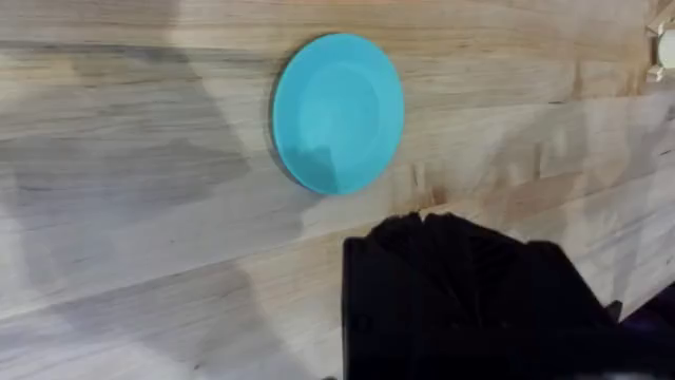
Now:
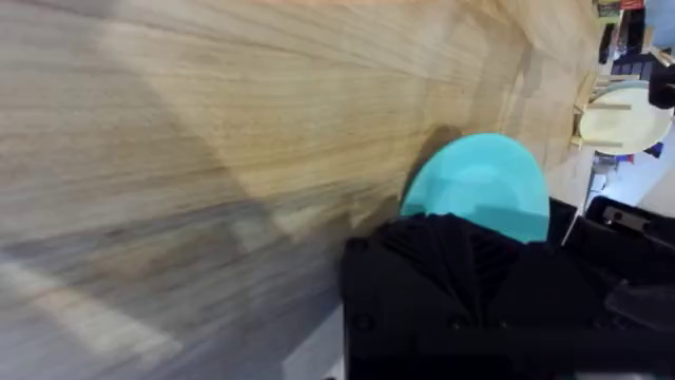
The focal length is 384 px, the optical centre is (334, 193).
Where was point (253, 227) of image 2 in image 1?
[145, 65]
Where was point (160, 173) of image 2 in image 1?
[73, 20]
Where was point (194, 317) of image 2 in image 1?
[106, 108]
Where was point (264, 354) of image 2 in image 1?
[166, 152]
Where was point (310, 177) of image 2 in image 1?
[192, 42]
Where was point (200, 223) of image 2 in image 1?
[104, 53]
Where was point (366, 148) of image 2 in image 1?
[250, 29]
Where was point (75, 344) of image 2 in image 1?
[35, 99]
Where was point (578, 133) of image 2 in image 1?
[659, 62]
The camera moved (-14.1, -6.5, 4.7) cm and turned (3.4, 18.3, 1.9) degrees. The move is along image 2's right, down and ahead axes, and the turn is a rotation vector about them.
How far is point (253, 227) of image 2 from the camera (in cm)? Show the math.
Match in image 1: (145, 65)
Lens distortion: small
With the camera's turn undone = (145, 65) rotated by (-3.4, -18.3, -1.9) degrees = (-42, 71)
Parallax in x = -42 - 253 = -295 px
Pixels from centre = -42 - 334 = -376 px
Depth = (focal length * move right - pixels from centre * move ahead) / parallax = (384 * (-14.1) - (-376) * 4.7) / (-295) = (-5414.4 - (-1767.2)) / (-295) = -3647.2 / (-295) = 12.4 cm
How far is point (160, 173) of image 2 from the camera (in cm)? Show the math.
Match in image 1: (73, 20)
Lens distortion: small
With the camera's turn undone = (73, 20) rotated by (-3.4, -18.3, -1.9) degrees = (-161, 5)
Parallax in x = -161 - 160 = -321 px
Pixels from centre = -161 - 334 = -495 px
Depth = (focal length * move right - pixels from centre * move ahead) / parallax = (384 * (-14.1) - (-495) * 4.7) / (-321) = (-5414.4 - (-2326.5)) / (-321) = -3087.9 / (-321) = 9.6 cm
